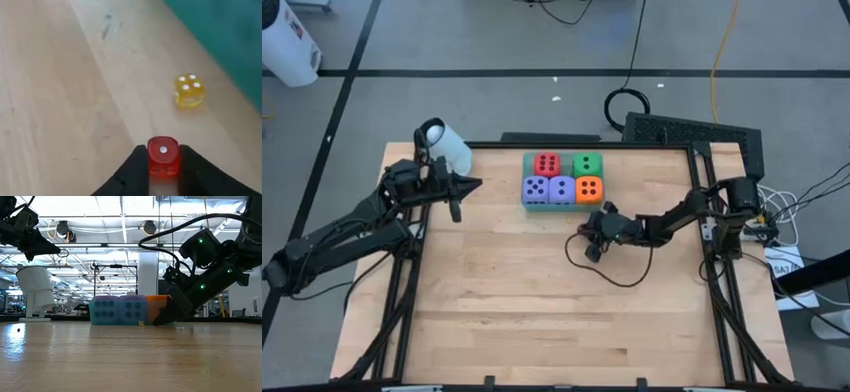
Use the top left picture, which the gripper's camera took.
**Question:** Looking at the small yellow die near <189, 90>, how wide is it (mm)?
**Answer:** ~16 mm.

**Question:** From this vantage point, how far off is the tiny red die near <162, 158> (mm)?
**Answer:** ~102 mm.

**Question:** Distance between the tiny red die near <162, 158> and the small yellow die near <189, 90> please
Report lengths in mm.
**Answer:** ~49 mm.

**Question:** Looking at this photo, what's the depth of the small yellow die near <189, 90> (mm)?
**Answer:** ~134 mm.

